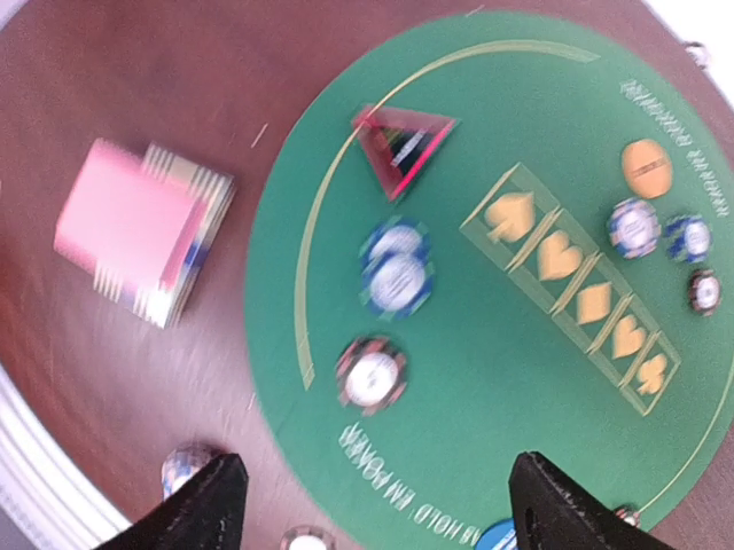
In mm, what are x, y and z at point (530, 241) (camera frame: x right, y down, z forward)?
(107, -21, 250)

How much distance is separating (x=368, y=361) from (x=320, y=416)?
0.162 feet

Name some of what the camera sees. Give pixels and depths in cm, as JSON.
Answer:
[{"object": "orange disc", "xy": [649, 169], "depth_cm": 26.1}, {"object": "red-black chip", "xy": [371, 374], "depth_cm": 22.7}, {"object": "red-black triangle marker", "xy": [403, 143], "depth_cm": 23.7}]

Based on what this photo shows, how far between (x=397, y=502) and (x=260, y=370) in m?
0.129

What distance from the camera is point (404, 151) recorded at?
237 mm

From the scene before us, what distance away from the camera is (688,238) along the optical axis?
9.79 inches

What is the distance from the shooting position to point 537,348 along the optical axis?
247mm

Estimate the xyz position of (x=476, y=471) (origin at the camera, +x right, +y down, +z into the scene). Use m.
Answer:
(0.072, 0.138, 0.239)

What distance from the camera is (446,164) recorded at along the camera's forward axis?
249mm

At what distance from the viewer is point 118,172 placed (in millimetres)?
199

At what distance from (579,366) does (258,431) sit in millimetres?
227

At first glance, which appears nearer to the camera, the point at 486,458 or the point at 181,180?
the point at 181,180

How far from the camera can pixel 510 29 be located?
0.261 m

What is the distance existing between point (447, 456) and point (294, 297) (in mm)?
147

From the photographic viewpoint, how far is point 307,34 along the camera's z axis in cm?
24.9

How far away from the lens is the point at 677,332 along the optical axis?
0.259 meters

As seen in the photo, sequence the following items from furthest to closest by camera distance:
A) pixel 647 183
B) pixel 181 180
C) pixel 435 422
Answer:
pixel 647 183 > pixel 435 422 > pixel 181 180
